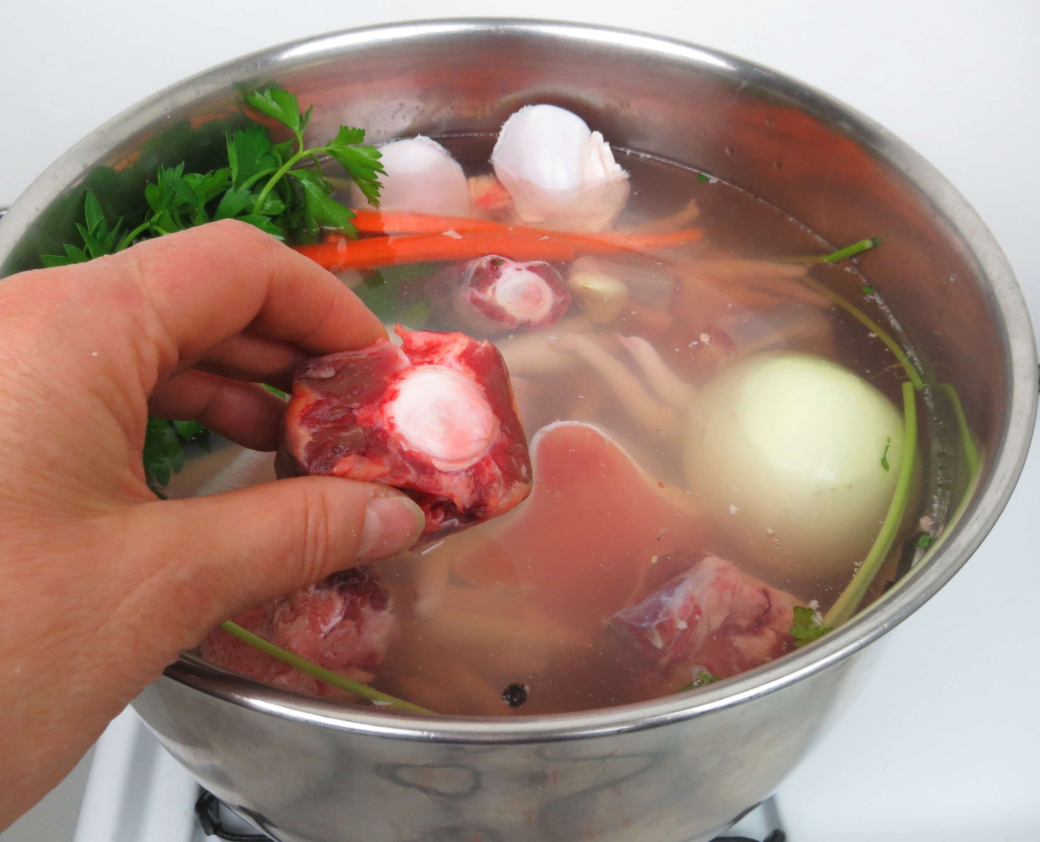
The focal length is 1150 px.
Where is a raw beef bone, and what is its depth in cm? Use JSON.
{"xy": [414, 426], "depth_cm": 33.3}
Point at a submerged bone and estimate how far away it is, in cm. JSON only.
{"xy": [710, 620], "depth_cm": 34.4}
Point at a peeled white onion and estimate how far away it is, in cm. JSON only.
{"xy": [793, 464], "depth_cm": 38.6}
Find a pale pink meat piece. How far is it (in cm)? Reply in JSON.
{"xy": [585, 529], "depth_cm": 37.1}
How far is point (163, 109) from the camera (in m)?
0.396
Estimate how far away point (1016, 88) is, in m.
0.487
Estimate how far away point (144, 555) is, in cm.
25.9
